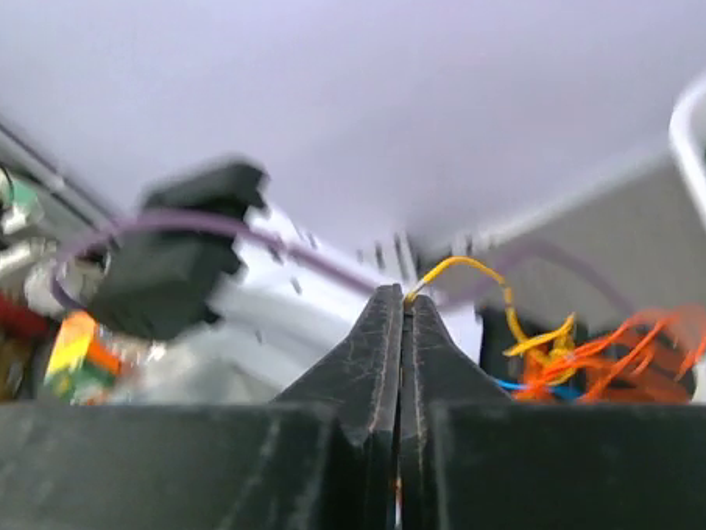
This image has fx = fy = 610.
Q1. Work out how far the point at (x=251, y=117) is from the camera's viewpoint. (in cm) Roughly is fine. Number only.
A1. 70

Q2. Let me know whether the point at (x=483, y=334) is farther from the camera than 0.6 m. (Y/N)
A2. N

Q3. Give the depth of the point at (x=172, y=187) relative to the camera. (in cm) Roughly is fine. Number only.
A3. 42

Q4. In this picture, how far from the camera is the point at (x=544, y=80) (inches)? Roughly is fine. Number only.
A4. 28

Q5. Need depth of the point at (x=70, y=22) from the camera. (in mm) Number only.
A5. 602

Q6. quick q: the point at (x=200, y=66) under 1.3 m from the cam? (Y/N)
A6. Y

